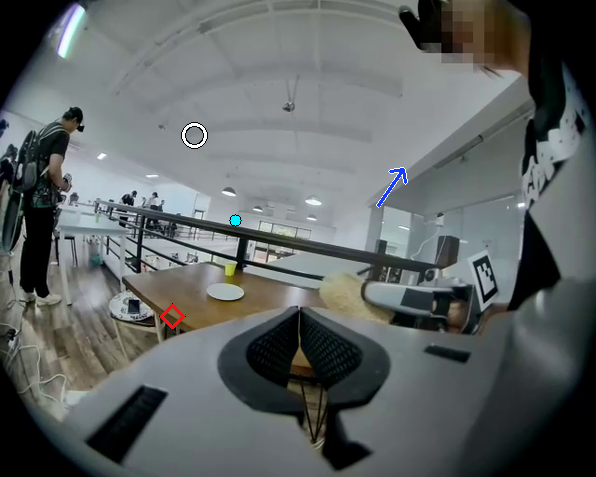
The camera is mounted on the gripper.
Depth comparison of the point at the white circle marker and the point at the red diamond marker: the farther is the point at the white circle marker.
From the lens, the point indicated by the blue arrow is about 1.6 meters away.
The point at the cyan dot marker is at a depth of 5.7 meters.
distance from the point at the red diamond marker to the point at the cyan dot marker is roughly 5.9 meters
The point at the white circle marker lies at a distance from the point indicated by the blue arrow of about 5.3 meters.
